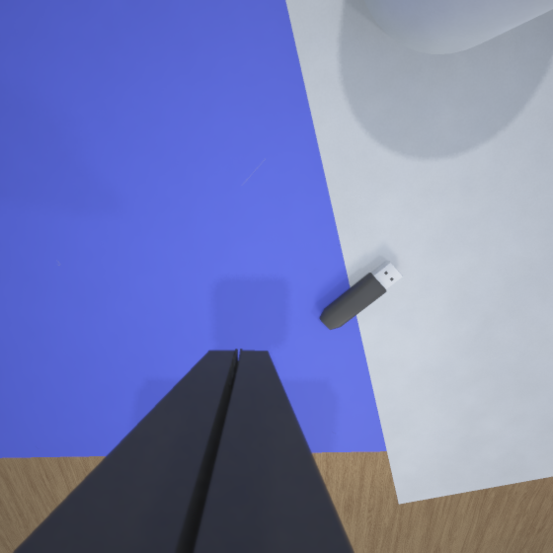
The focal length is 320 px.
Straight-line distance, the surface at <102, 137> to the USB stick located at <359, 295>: 15.8 cm.
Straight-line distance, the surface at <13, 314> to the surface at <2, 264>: 3.4 cm.
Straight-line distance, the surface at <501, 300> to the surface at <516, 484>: 169.4 cm.
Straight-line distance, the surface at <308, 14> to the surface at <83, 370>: 24.0 cm.
